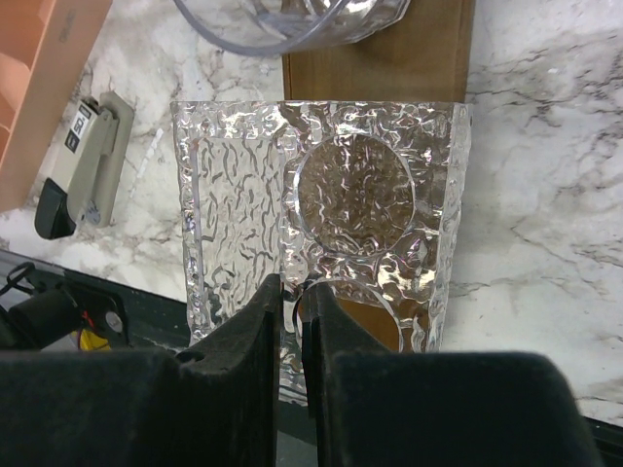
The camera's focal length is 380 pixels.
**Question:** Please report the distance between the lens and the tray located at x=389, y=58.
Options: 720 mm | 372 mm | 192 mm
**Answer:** 192 mm

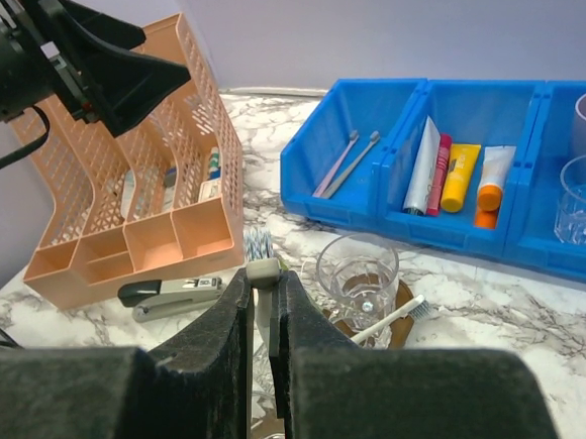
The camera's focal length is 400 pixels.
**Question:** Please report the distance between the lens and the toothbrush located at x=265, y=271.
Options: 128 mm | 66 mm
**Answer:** 128 mm

